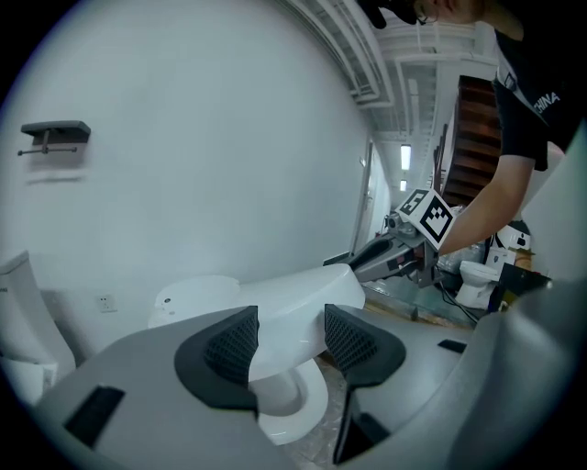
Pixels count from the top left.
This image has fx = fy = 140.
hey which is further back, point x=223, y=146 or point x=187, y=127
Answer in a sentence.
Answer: Between point x=223, y=146 and point x=187, y=127, the greater distance from the camera belongs to point x=223, y=146.
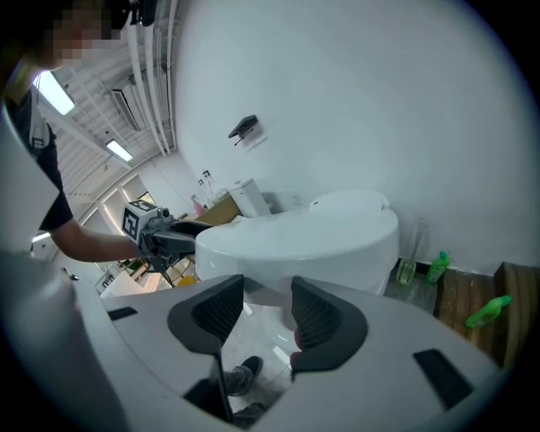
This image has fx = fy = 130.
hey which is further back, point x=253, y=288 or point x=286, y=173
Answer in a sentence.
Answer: Between point x=253, y=288 and point x=286, y=173, the greater distance from the camera belongs to point x=286, y=173.
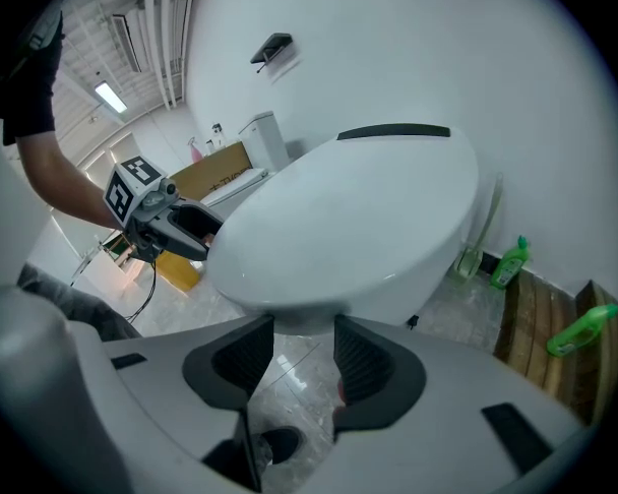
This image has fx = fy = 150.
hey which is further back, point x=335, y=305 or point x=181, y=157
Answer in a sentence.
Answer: Between point x=335, y=305 and point x=181, y=157, the greater distance from the camera belongs to point x=181, y=157.
